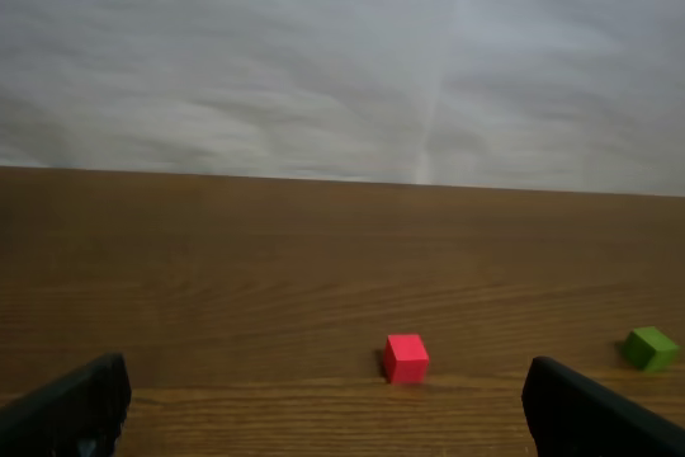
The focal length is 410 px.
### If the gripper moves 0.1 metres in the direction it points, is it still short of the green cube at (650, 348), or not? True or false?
true

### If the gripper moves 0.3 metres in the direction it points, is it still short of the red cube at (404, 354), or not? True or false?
false

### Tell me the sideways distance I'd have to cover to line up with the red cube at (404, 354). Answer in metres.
It comes to 0.052 metres right.

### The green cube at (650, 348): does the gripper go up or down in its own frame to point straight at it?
It's down.

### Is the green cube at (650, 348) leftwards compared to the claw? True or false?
false

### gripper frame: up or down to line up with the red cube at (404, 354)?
Move down.

